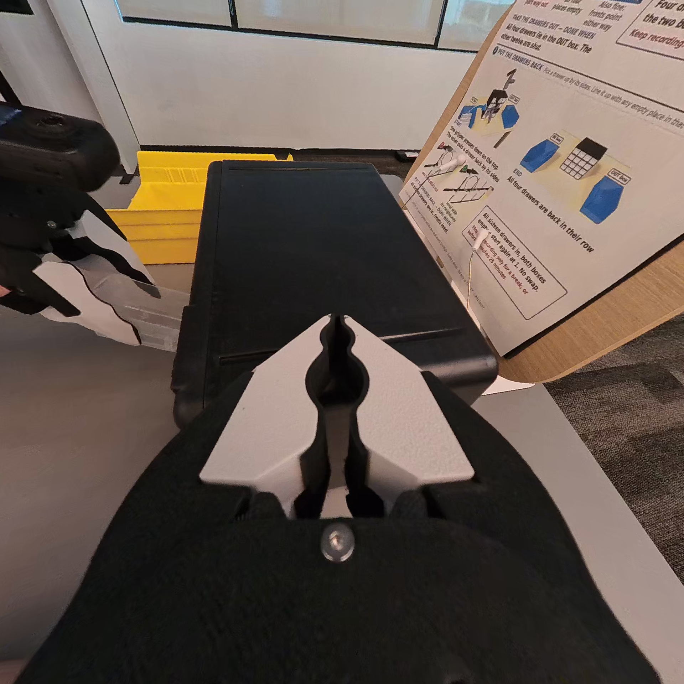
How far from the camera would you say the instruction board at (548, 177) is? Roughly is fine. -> 9 inches
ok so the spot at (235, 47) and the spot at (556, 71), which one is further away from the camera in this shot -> the spot at (235, 47)
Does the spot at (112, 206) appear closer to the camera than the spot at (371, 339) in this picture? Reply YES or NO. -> NO
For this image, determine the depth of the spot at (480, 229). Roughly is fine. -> 11 inches
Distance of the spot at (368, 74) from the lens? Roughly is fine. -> 91 inches
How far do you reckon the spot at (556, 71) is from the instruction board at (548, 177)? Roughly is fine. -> 3 inches
